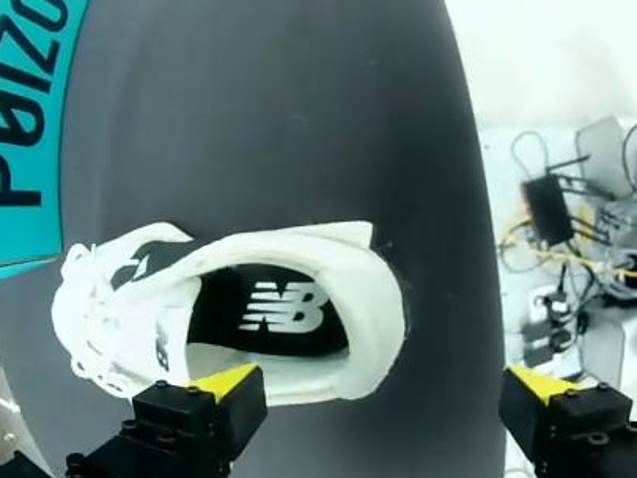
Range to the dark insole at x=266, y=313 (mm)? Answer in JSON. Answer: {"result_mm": 188}
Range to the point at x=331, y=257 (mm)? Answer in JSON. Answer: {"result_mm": 141}
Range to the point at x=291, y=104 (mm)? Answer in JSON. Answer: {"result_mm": 226}
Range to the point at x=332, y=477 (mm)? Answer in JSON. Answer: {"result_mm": 234}
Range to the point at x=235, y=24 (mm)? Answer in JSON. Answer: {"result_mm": 231}
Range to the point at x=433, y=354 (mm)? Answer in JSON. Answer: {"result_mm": 216}
